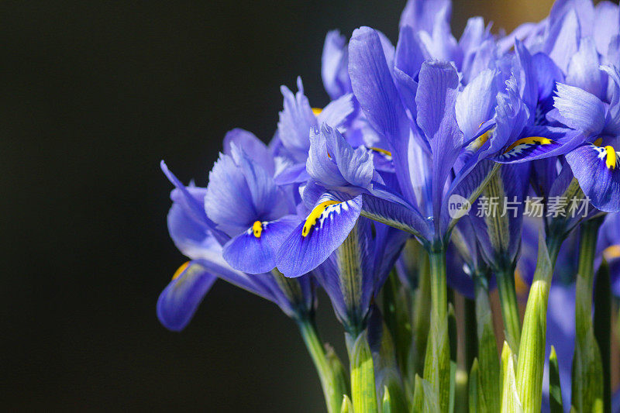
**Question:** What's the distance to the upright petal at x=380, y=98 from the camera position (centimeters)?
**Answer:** 22.9 cm

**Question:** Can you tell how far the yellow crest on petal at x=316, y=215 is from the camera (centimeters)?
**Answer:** 21.9 cm

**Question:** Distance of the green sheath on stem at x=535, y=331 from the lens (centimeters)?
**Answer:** 23.0 cm

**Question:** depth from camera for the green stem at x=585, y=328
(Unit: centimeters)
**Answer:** 24.9 cm

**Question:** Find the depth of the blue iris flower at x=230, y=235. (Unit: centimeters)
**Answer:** 24.6 cm

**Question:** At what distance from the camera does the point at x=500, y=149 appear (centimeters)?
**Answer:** 22.1 cm

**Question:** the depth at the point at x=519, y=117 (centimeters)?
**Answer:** 22.0 cm

